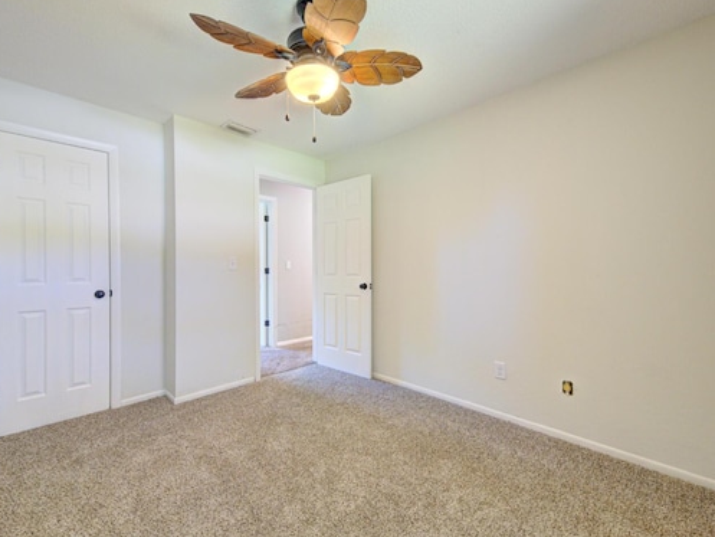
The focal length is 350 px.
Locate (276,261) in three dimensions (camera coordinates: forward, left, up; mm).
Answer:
(4808, 1119, 103)

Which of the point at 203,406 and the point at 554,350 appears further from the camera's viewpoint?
the point at 203,406

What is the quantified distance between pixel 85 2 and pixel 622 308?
3.19 metres

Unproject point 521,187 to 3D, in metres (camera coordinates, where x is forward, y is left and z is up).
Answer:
(2.47, -1.13, 0.56)

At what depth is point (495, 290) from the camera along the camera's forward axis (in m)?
2.62

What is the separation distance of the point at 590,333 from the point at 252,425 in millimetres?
2284

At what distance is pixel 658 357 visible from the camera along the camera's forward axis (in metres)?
1.97

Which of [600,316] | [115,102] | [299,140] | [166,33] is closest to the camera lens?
[166,33]

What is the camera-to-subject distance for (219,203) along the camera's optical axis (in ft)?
10.3

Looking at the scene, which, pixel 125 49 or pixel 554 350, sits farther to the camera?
pixel 554 350

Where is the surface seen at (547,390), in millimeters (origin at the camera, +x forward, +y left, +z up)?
(2380, -1243, -802)

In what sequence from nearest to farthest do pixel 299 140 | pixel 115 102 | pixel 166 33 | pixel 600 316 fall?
pixel 166 33 < pixel 600 316 < pixel 115 102 < pixel 299 140

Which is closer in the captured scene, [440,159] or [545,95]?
[545,95]

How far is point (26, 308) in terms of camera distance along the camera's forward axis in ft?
7.66

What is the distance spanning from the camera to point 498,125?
8.47 feet

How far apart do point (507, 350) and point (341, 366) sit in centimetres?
174

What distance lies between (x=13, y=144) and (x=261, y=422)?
8.26ft

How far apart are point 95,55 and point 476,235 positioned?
2.73 m

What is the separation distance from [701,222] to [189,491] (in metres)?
2.91

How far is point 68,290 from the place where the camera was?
2506 millimetres

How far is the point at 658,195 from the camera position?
195 centimetres

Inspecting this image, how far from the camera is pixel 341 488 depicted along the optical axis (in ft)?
5.92

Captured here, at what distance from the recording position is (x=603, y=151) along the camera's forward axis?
6.98ft
